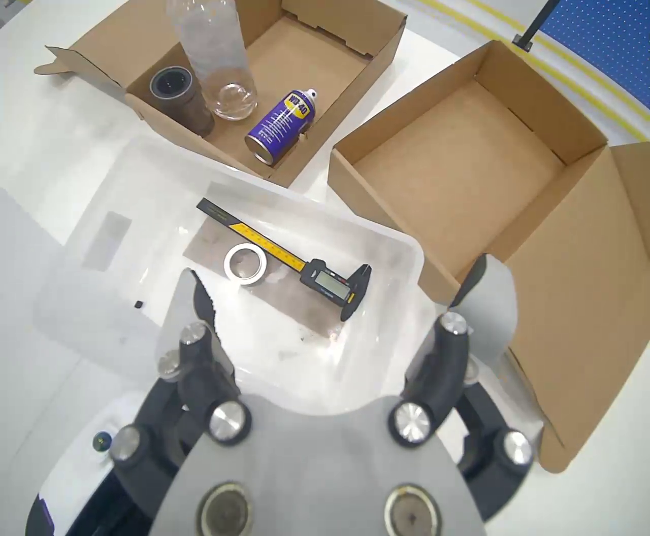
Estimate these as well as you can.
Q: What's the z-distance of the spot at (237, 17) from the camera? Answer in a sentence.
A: The spot at (237, 17) sits about 24.2cm away.
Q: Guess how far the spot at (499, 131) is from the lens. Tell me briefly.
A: Estimated at 35.7cm.
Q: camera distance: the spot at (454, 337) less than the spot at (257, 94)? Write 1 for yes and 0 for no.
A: 1
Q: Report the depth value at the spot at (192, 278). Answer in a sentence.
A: I'd say 10.4cm.
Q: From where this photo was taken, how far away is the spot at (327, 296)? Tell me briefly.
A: Estimated at 27.8cm.
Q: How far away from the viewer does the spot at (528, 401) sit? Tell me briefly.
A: Estimated at 27.9cm.
